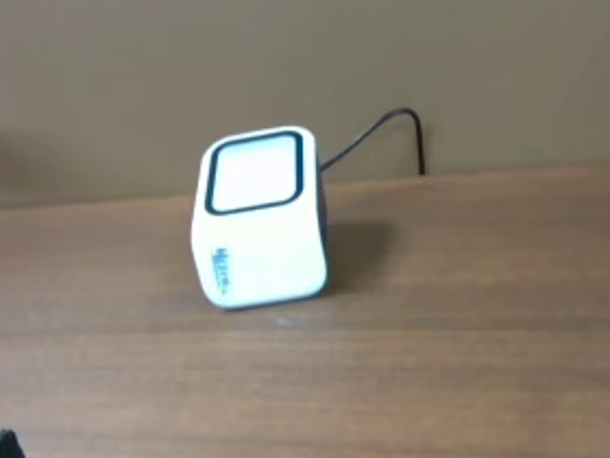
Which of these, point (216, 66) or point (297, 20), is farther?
point (216, 66)

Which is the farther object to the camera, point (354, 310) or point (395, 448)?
point (354, 310)

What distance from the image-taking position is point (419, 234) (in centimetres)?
53.9

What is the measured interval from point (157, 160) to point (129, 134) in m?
0.037

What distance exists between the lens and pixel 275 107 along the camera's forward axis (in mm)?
645

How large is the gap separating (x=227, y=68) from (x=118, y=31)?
4.22 inches

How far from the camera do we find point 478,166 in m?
0.612

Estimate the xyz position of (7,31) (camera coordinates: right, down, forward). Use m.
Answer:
(-0.281, -0.188, 0.692)

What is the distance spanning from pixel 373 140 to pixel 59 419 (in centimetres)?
34.3

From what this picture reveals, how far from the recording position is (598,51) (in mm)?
531

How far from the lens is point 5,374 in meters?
0.501

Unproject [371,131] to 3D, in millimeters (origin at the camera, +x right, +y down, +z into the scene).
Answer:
(60, -87, 626)

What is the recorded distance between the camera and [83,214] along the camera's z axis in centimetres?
74.0

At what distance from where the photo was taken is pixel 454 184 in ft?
1.986

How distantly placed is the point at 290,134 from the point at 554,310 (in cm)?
23.7

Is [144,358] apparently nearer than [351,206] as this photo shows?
Yes

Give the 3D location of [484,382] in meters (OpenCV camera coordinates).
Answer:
(0.098, 0.083, 0.377)

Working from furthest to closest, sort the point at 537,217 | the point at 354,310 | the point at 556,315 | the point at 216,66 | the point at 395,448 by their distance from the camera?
the point at 216,66
the point at 537,217
the point at 354,310
the point at 556,315
the point at 395,448

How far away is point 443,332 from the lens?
16.68 inches

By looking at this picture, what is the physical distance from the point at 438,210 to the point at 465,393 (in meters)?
0.224

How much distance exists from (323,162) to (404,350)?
0.277 meters

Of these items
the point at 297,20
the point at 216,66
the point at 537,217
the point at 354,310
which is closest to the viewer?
the point at 354,310

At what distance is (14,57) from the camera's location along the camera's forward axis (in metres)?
0.706
